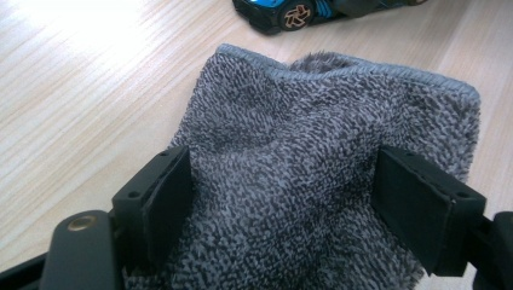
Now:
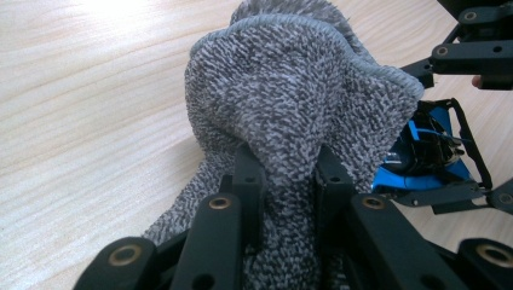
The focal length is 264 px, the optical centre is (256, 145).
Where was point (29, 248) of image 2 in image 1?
[52, 169]
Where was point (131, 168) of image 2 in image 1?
[125, 81]
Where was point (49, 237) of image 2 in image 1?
[66, 156]
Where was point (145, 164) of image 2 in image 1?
[138, 74]
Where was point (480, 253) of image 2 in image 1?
on the gripper
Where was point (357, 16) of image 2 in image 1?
out of view
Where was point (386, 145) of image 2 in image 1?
moved
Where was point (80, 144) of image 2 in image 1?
[72, 76]
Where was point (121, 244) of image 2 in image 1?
on the gripper
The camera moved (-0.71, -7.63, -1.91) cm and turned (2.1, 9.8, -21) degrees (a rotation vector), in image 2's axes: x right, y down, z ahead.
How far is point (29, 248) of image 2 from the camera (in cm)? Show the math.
In image 1: (52, 169)
Lens distortion: small
Corrected for the turn = (52, 169) rotated by (-2.1, -9.8, 21) degrees = (-27, 87)
Shift in y = 87 − 248 = -161 px
Pixels from centre = 87 − 145 = -58 px
Depth = (focal length × move down − pixels from centre × move ahead) / shift = (264 × (-7.63) − (-58) × (-1.91)) / (-161) = (-2014.32 − 110.78) / (-161) = -2125.1 / (-161) = 13.2 cm
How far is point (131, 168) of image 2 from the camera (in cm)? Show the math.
In image 1: (125, 81)
Lens distortion: small
Corrected for the turn = (125, 81) rotated by (-2.1, -9.8, 21) degrees = (100, 30)
Shift in y = 30 − 168 = -138 px
Pixels from centre = 30 − 145 = -115 px
Depth = (focal length × move down − pixels from centre × move ahead) / shift = (264 × (-7.63) − (-115) × (-1.91)) / (-138) = (-2014.32 − 219.65) / (-138) = -2233.97 / (-138) = 16.2 cm
